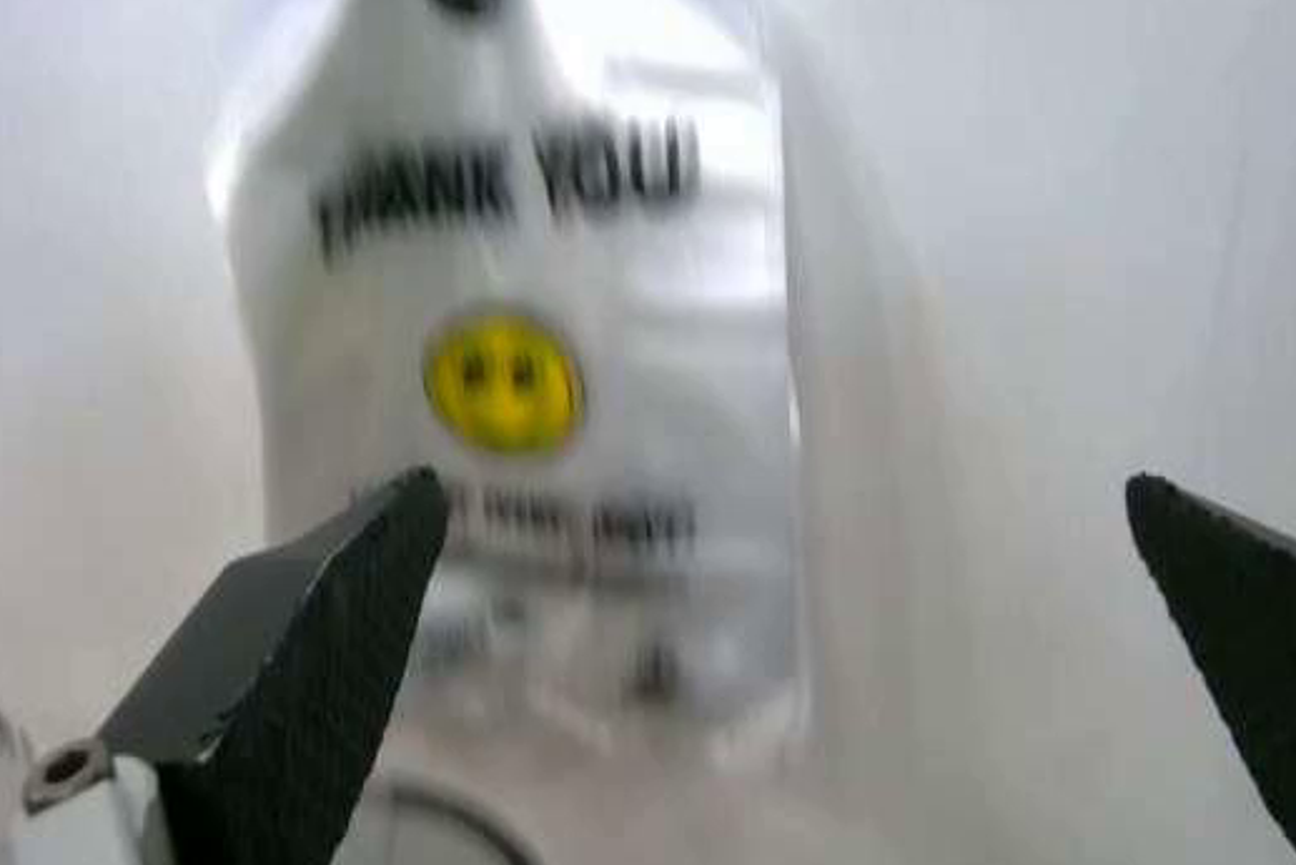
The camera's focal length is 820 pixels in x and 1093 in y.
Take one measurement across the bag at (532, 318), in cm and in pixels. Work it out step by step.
True size ~ 26.0 cm
Edges: (249, 334), (785, 304)
Size in the image = sqrt((785 - 249)**2 + (334 - 304)**2) = 537 px
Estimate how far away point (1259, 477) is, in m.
0.444
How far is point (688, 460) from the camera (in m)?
0.416
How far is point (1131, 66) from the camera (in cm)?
40.2
